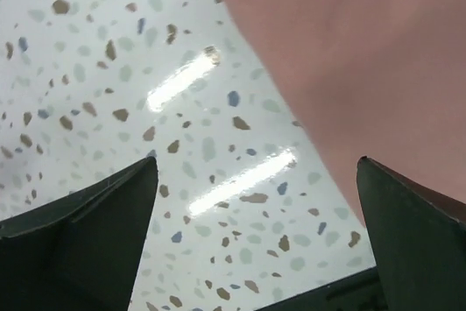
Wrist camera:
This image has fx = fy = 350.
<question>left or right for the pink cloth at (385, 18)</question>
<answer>Going by the photo, right.</answer>
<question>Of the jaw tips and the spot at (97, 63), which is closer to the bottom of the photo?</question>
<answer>The jaw tips are closer to the bottom edge than the spot at (97, 63).</answer>
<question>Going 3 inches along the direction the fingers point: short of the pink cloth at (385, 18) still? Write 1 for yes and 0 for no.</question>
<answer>1</answer>
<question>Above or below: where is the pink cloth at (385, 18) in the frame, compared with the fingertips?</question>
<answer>In the frame, the pink cloth at (385, 18) is above the fingertips.</answer>
